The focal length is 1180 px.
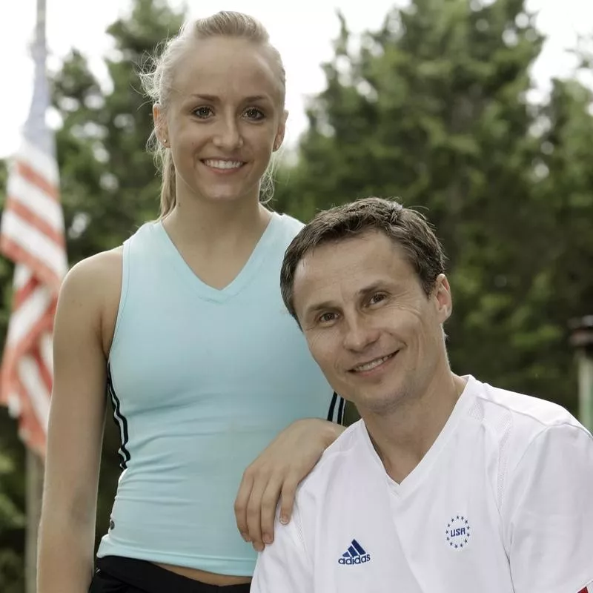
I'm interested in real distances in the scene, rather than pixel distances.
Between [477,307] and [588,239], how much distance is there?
2.81 m

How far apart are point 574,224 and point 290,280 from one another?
20.4m

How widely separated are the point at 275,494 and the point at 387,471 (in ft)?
0.88

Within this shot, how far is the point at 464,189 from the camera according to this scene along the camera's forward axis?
74.8 ft

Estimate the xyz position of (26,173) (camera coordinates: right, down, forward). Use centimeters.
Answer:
(-305, -138, 1325)

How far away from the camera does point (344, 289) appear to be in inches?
104

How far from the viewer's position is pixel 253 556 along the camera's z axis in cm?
281

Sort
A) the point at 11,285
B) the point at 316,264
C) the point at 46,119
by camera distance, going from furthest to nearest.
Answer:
the point at 11,285
the point at 46,119
the point at 316,264

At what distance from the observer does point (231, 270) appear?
9.59 feet

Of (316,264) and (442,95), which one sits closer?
(316,264)

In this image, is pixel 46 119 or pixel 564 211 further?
pixel 564 211

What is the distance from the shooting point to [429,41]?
78.7 ft

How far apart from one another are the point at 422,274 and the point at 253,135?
0.53 meters

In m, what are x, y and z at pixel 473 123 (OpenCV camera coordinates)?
(3.43, -3.36, 22.80)

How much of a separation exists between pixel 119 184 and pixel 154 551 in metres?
19.8

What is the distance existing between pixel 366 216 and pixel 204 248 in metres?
0.46

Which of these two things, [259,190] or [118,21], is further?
[118,21]

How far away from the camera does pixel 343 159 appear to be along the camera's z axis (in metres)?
22.2

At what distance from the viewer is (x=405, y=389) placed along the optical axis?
265 cm

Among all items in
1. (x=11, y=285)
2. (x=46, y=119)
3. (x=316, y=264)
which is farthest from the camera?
(x=11, y=285)

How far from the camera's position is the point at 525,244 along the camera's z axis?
896 inches

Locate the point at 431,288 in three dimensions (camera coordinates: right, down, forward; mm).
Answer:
(317, -18, 2768)

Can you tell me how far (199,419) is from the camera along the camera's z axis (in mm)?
2787
